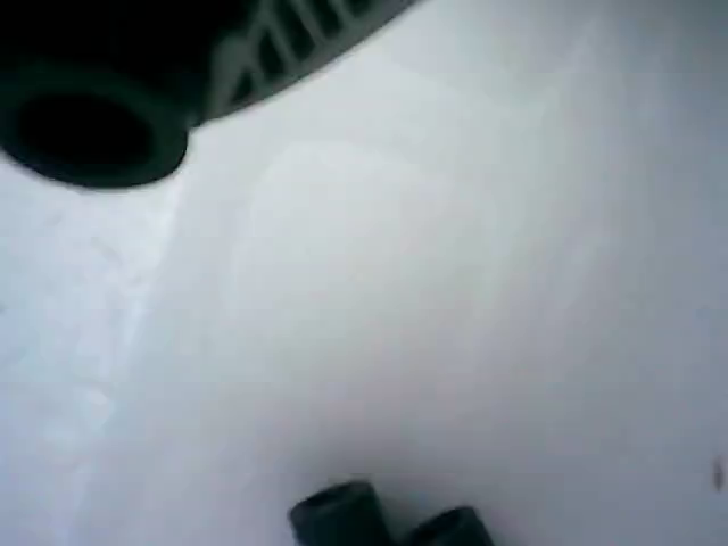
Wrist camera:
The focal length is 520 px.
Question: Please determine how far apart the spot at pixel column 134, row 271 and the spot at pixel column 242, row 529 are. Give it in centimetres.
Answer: It's about 7.9 cm.

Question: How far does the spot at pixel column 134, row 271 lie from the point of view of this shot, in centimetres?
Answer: Depth: 13.6 cm.

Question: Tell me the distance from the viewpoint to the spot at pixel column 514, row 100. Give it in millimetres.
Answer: The depth is 127 mm.

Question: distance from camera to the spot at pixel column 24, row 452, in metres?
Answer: Estimated at 0.146 m.

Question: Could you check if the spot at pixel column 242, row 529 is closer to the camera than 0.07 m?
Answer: No

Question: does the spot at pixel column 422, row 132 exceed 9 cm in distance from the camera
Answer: Yes

